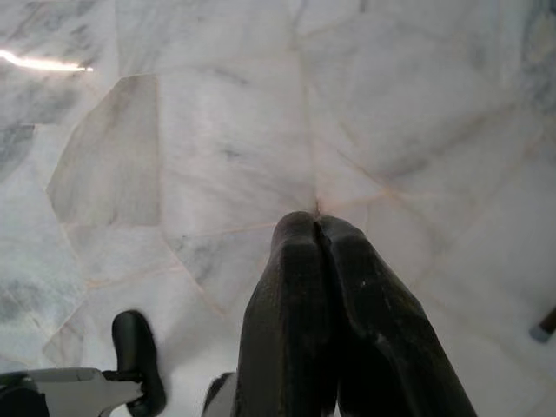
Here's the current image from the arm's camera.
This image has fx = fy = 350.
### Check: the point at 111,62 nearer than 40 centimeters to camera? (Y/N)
N.

